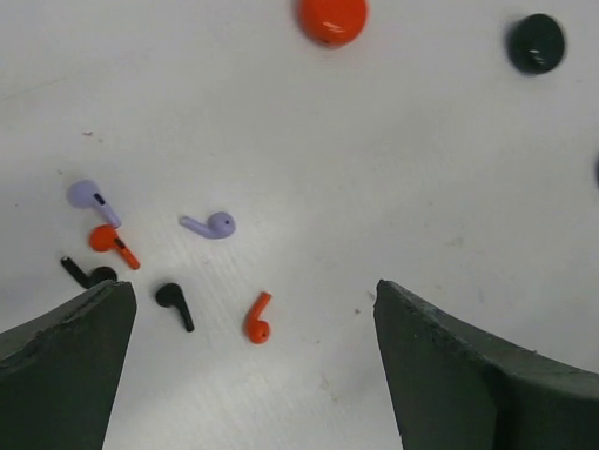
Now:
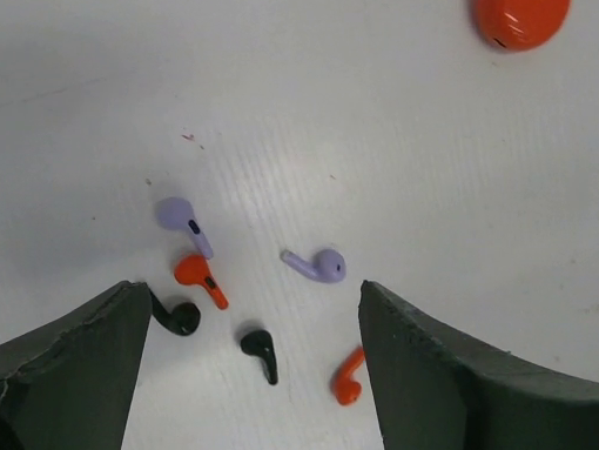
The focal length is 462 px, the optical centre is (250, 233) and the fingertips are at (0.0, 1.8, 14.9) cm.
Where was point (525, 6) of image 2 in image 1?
[337, 14]
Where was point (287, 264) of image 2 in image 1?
[185, 227]
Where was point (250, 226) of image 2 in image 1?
[150, 198]
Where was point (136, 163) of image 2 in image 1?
[47, 158]
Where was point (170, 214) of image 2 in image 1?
[80, 195]
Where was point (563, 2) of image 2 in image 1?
[362, 7]
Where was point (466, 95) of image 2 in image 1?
[309, 82]
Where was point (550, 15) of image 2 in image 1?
[356, 17]
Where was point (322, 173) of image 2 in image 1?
[203, 152]
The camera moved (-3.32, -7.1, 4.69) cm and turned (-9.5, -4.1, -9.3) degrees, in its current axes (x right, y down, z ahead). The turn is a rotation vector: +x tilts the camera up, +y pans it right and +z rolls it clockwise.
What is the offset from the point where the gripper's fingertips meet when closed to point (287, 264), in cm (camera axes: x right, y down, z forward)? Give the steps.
In image 1: (185, 227)
Lens distortion: small
With the camera's turn undone = (185, 227) rotated by (9.5, 4.1, 9.3) degrees = (226, 142)
Shift in y = 142 - 264 = -122 px
Pixels from centre = 142 - 233 = -91 px
Depth = (focal length * move down - pixels from centre * move ahead) / shift = (462 * (-7.1) - (-91) * 4.69) / (-122) = (-3280.2 - (-426.79)) / (-122) = -2853.41 / (-122) = 23.4 cm
Right of the camera = (x - centre x) * depth / focal length = (287 - 250) * 23.4 / 462 = 1.9 cm
Down from the camera = (y - centre y) * depth / focal length = (264 - 233) * 23.4 / 462 = 1.6 cm
From the fingertips = (right, down, depth) - fingertips = (1.9, 1.6, 23.4) - (0.0, 1.8, 14.9) = (1.9, -0.2, 8.5) cm
Between the fingers? no
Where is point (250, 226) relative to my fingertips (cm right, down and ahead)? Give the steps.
In image 1: (150, 198)
Lens distortion: small
With the camera's turn undone = (150, 198) rotated by (9.5, 4.1, 9.3) degrees = (195, 107)
Shift in y = 107 - 226 = -119 px
Pixels from centre = 107 - 233 = -126 px
Depth = (focal length * move down - pixels from centre * move ahead) / shift = (462 * (-7.1) - (-126) * 4.69) / (-119) = (-3280.2 - (-590.94)) / (-119) = -2689.26 / (-119) = 22.6 cm
Right of the camera = (x - centre x) * depth / focal length = (250 - 250) * 22.6 / 462 = 0.0 cm
Down from the camera = (y - centre y) * depth / focal length = (226 - 233) * 22.6 / 462 = -0.3 cm
From the fingertips = (right, down, depth) - fingertips = (0.0, -0.3, 22.6) - (0.0, 1.8, 14.9) = (0.0, -2.1, 7.7) cm
Between the fingers? no
